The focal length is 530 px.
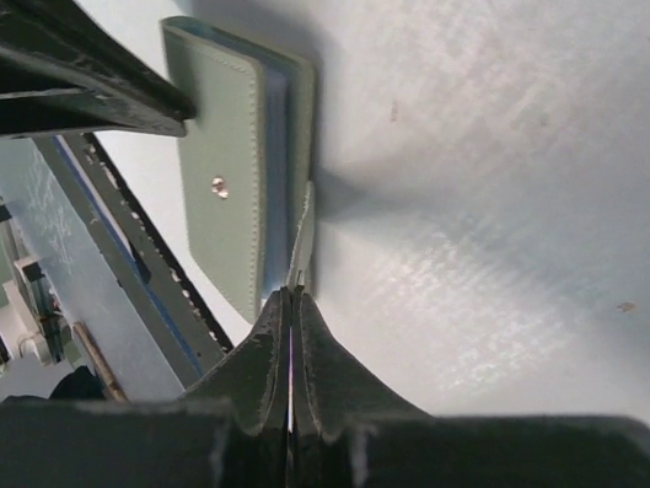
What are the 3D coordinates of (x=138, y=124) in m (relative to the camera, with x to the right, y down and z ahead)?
(-0.070, -0.044, 0.194)

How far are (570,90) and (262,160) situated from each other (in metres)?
0.093

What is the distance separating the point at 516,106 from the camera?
122 millimetres

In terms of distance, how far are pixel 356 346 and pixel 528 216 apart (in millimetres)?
102

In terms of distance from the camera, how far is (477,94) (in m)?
0.129

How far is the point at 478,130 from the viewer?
0.132 metres

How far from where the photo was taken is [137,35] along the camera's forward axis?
249 mm

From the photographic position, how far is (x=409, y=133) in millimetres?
149

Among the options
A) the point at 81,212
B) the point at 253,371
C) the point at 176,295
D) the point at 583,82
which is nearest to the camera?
the point at 253,371

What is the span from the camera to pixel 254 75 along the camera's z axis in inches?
6.16

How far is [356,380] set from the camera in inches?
3.42

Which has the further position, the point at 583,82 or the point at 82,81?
the point at 82,81

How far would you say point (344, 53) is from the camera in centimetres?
15.5

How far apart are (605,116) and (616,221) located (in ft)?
0.076

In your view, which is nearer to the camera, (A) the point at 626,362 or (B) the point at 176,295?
(A) the point at 626,362

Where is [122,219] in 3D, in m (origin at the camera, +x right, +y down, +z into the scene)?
(-0.150, -0.018, 0.382)

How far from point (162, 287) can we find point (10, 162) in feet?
1.373
